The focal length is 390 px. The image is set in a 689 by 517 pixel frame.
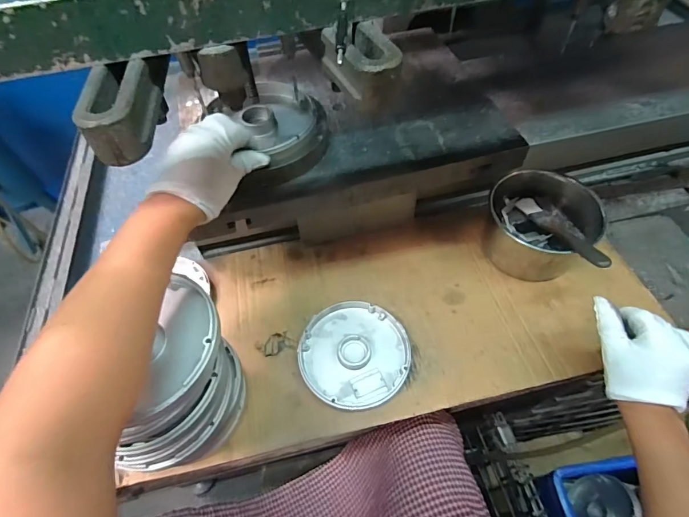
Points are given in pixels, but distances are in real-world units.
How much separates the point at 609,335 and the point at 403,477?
33.1cm

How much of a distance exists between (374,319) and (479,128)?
0.28m

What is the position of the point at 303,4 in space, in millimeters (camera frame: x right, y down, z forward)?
(-23, -144, 220)

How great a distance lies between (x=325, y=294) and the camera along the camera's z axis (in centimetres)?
56.4

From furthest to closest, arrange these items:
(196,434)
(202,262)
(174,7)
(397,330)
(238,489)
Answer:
(238,489) → (202,262) → (397,330) → (196,434) → (174,7)

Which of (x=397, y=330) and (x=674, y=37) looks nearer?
(x=397, y=330)

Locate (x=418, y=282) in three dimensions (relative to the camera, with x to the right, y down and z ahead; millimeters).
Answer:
(109, 36, 569)

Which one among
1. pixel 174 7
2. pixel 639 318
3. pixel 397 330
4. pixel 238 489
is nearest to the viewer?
pixel 174 7

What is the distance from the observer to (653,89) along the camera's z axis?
2.362 ft

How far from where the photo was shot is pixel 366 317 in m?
0.53

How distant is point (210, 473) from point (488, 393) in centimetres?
49.6

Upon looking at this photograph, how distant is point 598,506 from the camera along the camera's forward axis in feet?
2.42

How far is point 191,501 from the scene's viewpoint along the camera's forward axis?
1065 mm

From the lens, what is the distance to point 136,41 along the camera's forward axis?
0.22 metres

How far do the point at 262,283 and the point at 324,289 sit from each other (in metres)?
0.09

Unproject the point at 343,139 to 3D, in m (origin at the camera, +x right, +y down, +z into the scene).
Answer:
(-0.001, -0.153, 0.498)

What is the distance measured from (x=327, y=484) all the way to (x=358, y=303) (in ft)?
1.16

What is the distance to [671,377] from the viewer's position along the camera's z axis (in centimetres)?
39.0

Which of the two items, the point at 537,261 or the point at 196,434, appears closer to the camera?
the point at 196,434

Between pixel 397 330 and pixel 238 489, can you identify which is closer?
pixel 397 330

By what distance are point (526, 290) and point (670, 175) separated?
37.9 centimetres

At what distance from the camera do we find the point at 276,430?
46.3 cm

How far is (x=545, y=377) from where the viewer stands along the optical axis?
1.574 ft
